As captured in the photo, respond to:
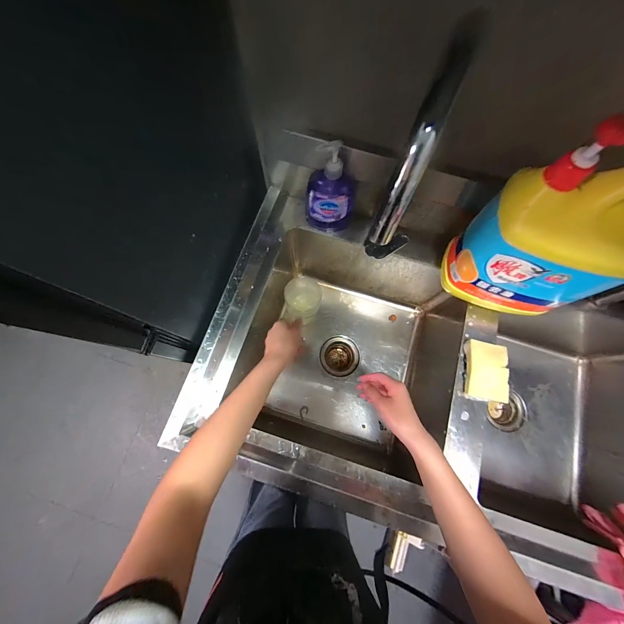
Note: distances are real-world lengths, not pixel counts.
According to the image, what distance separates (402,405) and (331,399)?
36.8 centimetres

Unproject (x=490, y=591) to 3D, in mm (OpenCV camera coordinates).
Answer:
(193, 302, 291)

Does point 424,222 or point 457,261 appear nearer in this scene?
point 457,261

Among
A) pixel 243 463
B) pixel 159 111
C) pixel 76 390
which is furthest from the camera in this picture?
pixel 76 390

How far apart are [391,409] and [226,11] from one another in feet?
2.056

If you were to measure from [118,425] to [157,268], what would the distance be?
1353 millimetres

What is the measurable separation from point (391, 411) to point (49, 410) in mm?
1606

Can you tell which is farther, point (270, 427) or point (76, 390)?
point (76, 390)

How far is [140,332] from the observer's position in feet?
1.170

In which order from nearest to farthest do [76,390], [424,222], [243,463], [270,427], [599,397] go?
[243,463] → [424,222] → [270,427] → [599,397] → [76,390]

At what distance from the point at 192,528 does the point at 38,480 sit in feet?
5.082

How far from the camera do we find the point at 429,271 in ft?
2.000

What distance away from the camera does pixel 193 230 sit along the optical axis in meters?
0.484

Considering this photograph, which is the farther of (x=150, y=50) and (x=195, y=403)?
(x=195, y=403)

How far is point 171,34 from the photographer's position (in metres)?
0.354

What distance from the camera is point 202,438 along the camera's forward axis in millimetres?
344

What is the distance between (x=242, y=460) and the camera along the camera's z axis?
45.7 cm

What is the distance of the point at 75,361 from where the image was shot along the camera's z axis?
1260mm

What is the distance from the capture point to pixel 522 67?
0.420m

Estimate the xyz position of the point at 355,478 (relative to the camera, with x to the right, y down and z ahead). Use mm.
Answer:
(75, 284, 458)

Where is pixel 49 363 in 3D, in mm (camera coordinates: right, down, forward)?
(-1228, 239, 1261)

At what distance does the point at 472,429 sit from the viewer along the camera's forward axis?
0.490 m

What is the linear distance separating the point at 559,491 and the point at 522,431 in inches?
5.80
